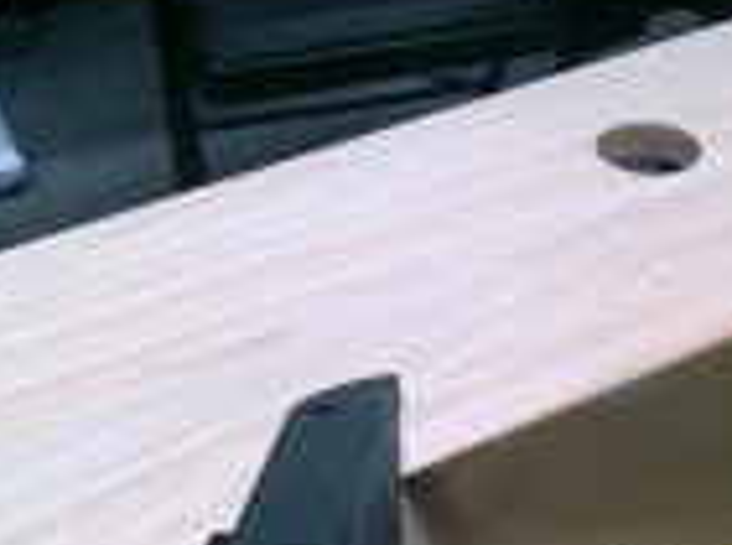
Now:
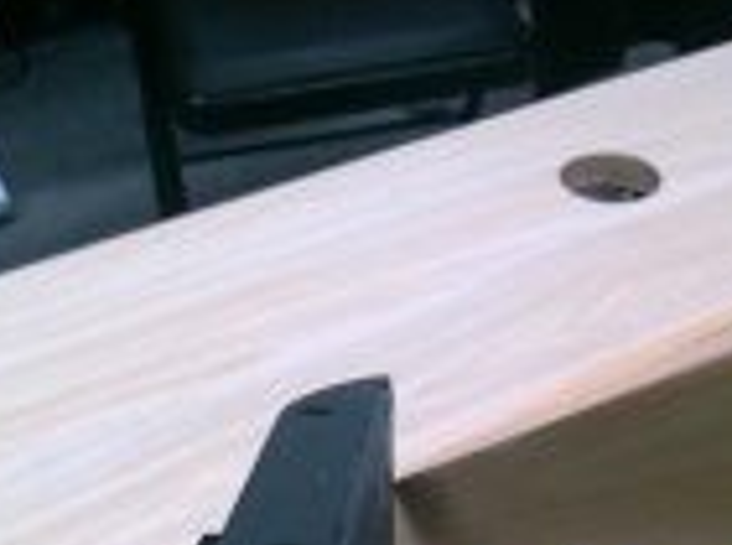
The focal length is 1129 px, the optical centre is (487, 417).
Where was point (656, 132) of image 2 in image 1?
[694, 101]
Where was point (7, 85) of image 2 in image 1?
[24, 51]
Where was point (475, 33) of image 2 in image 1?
[498, 0]
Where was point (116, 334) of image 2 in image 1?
[139, 309]
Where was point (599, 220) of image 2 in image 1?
[637, 193]
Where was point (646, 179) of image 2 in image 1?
[684, 150]
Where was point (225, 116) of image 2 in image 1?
[244, 84]
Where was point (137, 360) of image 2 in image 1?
[161, 336]
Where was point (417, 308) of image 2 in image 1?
[450, 283]
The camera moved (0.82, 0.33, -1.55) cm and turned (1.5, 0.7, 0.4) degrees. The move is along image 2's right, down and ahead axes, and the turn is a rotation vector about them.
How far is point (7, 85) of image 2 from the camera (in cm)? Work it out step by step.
Same point in image 1: (24, 51)
Lens distortion: small
With the camera's turn undone = (24, 51) rotated by (-1.5, -0.7, -0.4) degrees = (9, 85)
Parallax in x = 9 − 7 = 2 px, too small to triangulate
Depth by eye ≈ 211.0 cm
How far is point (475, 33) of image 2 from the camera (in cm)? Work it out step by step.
Same point in image 1: (498, 0)
Lens distortion: small
With the camera's turn undone = (498, 0) rotated by (-1.5, -0.7, -0.4) degrees = (481, 33)
Parallax in x = 481 − 475 = 6 px, too small to triangulate
Depth by eye ≈ 120.5 cm
